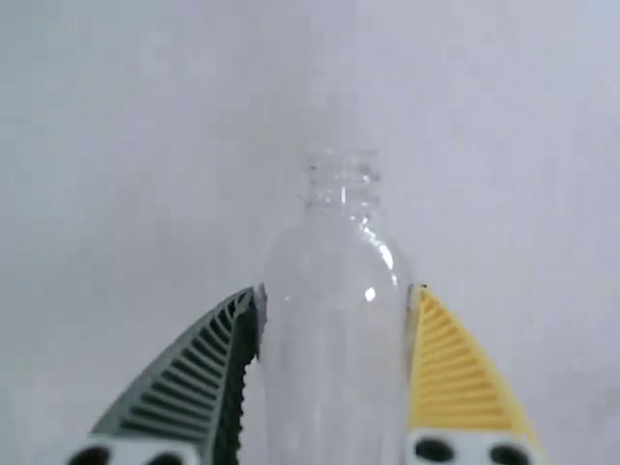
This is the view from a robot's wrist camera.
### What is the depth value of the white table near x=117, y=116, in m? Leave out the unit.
0.287

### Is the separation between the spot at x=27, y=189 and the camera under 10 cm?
no

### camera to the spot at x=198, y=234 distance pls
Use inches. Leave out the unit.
10.0

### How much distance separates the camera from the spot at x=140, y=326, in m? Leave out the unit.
0.245

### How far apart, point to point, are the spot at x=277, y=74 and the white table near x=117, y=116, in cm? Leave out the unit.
10.8

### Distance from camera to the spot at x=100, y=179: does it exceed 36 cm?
no

